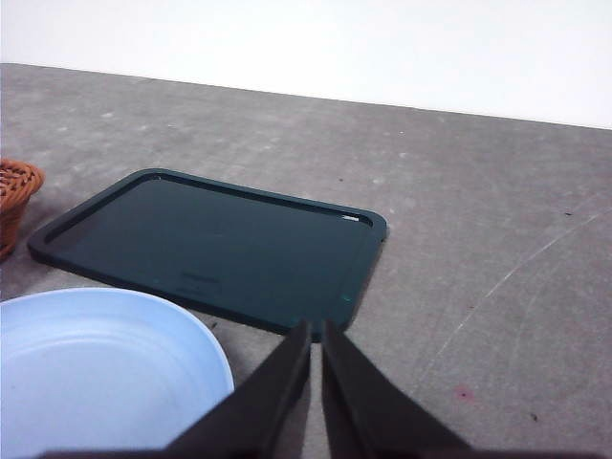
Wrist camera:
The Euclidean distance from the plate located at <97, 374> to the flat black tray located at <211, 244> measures 13cm.
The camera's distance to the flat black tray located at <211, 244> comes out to 35cm.
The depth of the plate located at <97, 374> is 25cm.
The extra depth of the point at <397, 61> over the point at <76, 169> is 20cm.
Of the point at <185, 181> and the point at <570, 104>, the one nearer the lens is the point at <185, 181>.
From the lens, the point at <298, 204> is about 41cm away.
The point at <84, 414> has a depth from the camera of 23cm.
